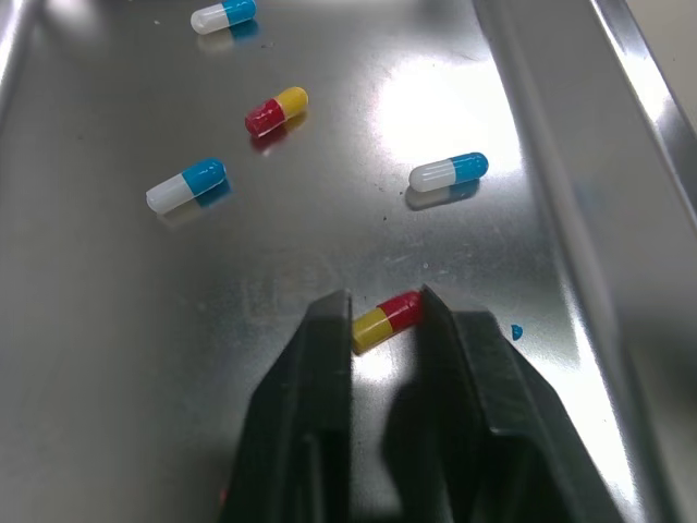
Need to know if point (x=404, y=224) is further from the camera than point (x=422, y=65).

no

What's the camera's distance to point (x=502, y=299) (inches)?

about 4.0 inches

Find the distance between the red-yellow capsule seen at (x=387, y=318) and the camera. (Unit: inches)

about 3.9 inches

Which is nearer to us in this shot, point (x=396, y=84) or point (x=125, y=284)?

point (x=125, y=284)

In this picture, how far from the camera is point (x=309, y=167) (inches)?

about 4.6 inches

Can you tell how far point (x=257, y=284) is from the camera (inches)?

about 4.1 inches

